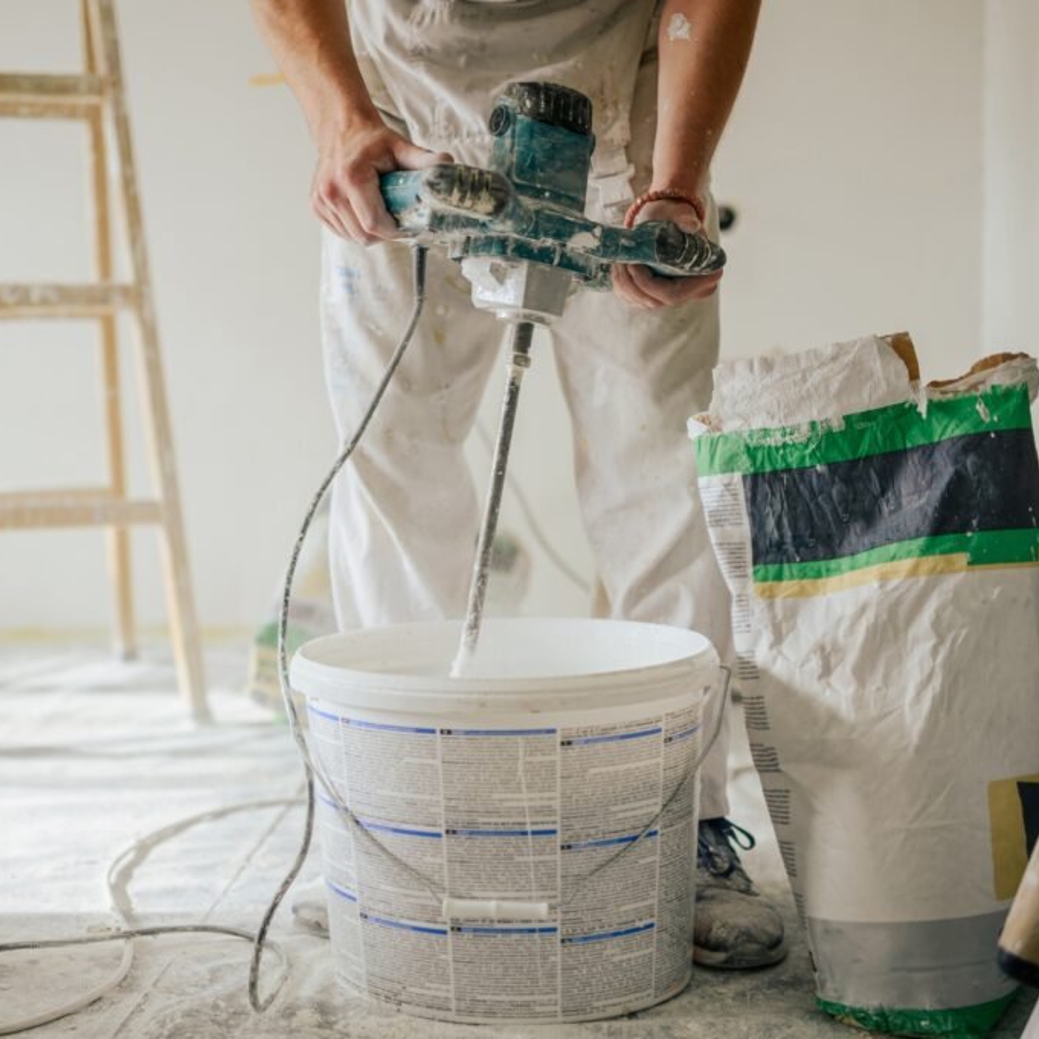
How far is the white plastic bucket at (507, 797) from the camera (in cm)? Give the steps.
Opposite edges: (290, 687), (723, 687)
True span ≈ 31.0 cm
Apparent span = 723 − 290 = 433 px
Focal length ≈ 1390 px
Depth = focal length × true span ÷ apparent span = 1390 × 31.0 ÷ 433 = 99.5 cm
